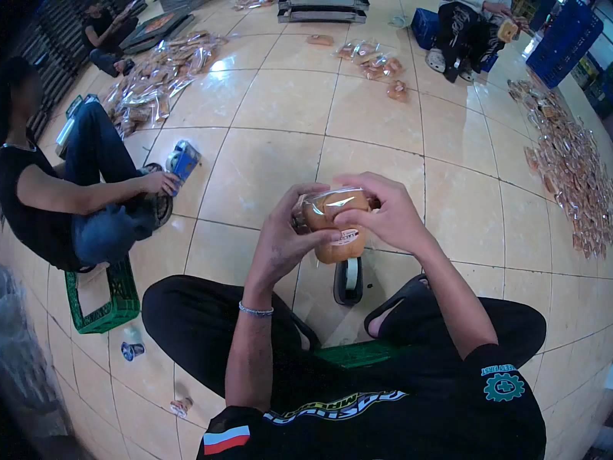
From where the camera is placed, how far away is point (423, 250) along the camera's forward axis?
0.295m

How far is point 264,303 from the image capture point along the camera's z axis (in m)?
0.301

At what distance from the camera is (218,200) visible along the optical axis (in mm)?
787

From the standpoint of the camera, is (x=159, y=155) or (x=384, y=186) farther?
(x=159, y=155)

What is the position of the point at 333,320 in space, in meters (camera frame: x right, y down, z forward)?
(0.079, 0.279, 0.685)

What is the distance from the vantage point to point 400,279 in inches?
27.66

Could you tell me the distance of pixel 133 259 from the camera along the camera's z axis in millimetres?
759

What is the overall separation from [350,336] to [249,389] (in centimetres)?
46.0

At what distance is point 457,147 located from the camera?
0.827 metres

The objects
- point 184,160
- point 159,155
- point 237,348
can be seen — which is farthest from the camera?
point 159,155

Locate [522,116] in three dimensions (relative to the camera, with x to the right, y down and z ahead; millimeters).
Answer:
(1395, -752, 902)

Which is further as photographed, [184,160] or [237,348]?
[184,160]

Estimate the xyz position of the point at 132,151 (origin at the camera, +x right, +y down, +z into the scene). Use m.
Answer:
(-0.851, -0.368, 0.862)

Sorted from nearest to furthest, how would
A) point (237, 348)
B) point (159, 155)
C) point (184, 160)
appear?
1. point (237, 348)
2. point (184, 160)
3. point (159, 155)

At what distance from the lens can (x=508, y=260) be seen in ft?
2.298

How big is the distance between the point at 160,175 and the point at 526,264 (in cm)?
149.9

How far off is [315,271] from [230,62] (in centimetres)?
117.5

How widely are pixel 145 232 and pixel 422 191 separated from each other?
3.179 feet

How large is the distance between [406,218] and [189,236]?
2.398 ft

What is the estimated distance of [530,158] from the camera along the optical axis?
0.800 metres

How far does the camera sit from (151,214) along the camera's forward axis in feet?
2.268

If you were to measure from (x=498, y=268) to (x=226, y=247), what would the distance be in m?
1.026

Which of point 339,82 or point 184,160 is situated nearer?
point 184,160
